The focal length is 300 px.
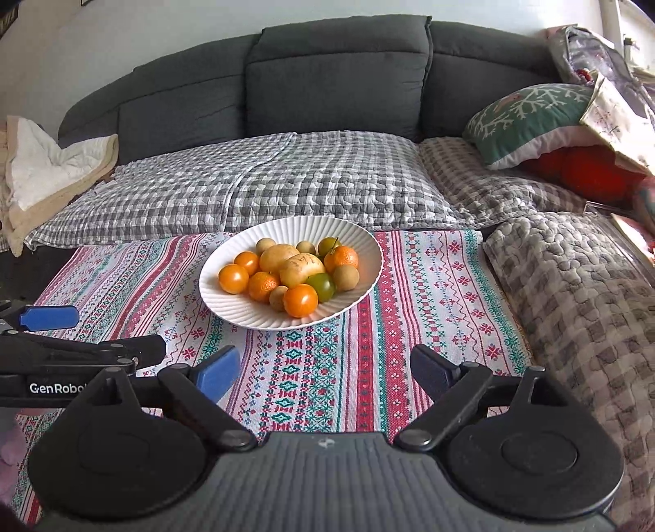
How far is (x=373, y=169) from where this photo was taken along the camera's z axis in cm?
53.4

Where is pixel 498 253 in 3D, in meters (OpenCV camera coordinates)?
(0.225, -0.033, 0.349)

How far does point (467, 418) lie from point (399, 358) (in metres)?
0.21

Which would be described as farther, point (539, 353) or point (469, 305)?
point (469, 305)

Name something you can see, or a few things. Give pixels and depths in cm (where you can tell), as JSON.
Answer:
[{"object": "yellow-green tomato", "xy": [328, 245], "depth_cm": 36.6}, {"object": "cream blanket", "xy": [53, 171]}]

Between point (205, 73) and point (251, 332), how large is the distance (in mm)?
1038

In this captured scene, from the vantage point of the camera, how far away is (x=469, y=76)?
27.37 inches

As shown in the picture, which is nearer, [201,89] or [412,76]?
[412,76]

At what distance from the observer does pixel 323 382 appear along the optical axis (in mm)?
265

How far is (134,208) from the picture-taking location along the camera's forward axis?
0.53 meters

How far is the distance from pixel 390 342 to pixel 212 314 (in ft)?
0.66

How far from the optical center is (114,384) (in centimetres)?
7.1

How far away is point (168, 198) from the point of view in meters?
0.51

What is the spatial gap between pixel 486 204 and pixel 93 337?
0.59 metres

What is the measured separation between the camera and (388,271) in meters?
0.38

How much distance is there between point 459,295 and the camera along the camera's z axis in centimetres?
32.9

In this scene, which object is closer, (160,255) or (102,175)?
(160,255)

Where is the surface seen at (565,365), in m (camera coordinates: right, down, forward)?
(0.226, 0.082, 0.212)
